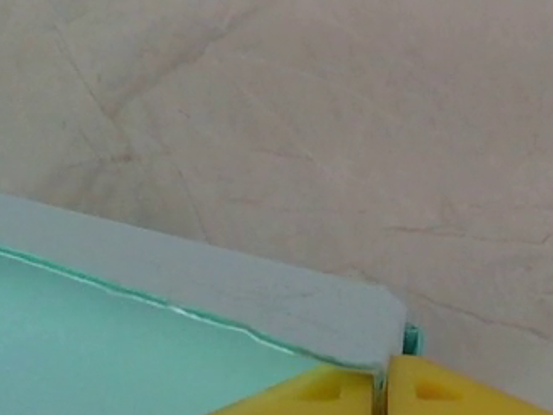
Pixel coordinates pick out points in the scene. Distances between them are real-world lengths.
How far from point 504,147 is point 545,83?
0.086ft

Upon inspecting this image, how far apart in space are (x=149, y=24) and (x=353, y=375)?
182 mm

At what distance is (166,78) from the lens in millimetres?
231

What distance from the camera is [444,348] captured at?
197 mm

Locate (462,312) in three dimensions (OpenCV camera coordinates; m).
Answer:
(0.056, 0.032, 0.198)

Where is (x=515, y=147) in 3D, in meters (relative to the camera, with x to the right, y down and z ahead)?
(0.076, -0.019, 0.203)

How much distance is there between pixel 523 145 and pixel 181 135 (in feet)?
0.37

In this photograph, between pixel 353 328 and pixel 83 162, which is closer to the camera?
pixel 353 328

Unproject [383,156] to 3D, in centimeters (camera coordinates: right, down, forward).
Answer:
(3.5, -1.7, 21.1)

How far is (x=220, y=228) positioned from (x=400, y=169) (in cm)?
6.1

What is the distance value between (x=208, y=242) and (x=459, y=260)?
0.260 ft

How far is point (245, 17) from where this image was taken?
0.756 feet

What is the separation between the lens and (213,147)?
0.22m

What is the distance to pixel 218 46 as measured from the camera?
0.755 ft

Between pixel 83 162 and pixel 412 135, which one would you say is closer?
pixel 412 135

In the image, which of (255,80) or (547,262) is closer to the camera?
(547,262)

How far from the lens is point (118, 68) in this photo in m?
0.23

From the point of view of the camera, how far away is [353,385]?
0.08 meters

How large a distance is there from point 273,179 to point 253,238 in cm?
2.0

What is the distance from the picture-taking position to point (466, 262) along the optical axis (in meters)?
0.20

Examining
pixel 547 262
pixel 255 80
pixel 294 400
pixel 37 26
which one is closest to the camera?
pixel 294 400

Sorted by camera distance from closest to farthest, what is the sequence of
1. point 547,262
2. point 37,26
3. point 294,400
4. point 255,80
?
point 294,400, point 547,262, point 255,80, point 37,26

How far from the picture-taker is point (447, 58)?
0.700 feet
